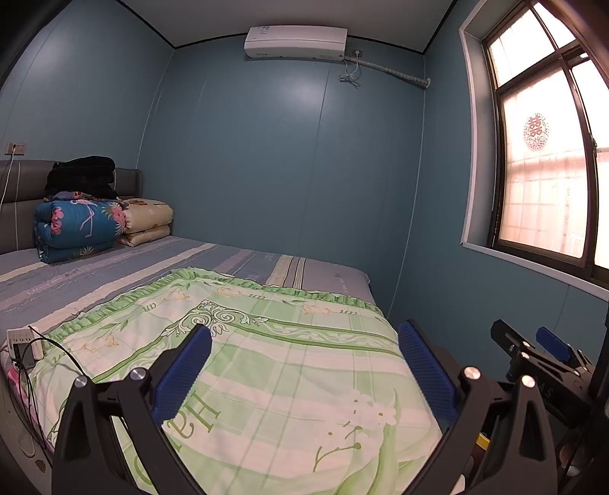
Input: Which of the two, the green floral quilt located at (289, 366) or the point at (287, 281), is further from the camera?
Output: Probably the point at (287, 281).
